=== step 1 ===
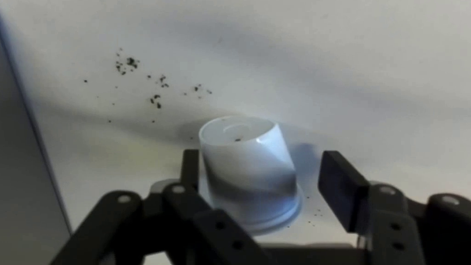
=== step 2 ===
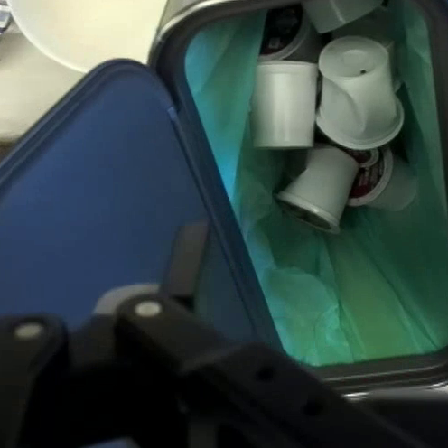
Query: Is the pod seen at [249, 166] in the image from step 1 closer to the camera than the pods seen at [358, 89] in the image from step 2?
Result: Yes
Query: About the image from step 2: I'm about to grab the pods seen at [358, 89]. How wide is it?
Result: Roughly 40 mm
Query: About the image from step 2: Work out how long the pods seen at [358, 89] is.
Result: Roughly 61 mm
